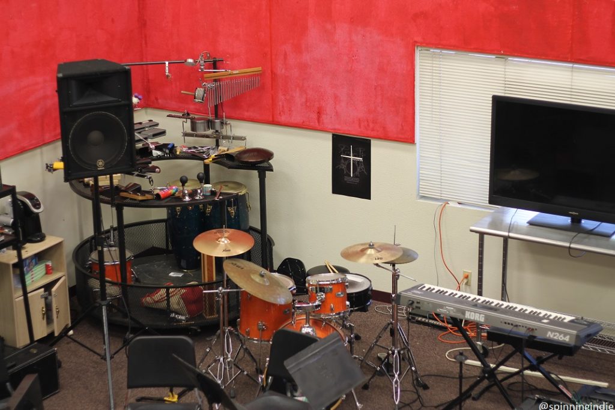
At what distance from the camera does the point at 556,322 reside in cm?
490

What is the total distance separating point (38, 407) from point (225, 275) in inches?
58.5

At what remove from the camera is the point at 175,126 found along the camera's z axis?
755 cm

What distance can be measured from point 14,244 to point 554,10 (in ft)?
13.4

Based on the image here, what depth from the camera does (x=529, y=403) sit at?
5043 millimetres

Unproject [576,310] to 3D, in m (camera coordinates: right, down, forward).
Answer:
(2.01, 0.79, 6.13)

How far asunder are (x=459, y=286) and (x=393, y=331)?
1.22 meters

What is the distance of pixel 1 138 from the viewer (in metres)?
6.17

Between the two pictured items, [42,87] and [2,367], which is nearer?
[2,367]

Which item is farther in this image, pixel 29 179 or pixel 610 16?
pixel 29 179

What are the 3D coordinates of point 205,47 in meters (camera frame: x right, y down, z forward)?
(-0.90, -1.38, 7.19)

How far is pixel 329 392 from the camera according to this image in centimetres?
437

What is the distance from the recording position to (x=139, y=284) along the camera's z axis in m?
6.30

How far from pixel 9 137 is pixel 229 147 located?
6.14 ft

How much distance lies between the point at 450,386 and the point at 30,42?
4.08 meters

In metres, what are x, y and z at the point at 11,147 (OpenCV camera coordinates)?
(-2.27, -0.44, 6.27)

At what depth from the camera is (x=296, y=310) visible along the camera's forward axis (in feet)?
18.4

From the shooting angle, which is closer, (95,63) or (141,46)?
(95,63)

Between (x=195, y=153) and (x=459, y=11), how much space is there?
2386 millimetres

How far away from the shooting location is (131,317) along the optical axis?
610 cm

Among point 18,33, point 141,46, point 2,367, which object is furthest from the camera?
point 141,46

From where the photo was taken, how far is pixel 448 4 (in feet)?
19.8

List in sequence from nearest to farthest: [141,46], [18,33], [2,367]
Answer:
[2,367]
[18,33]
[141,46]
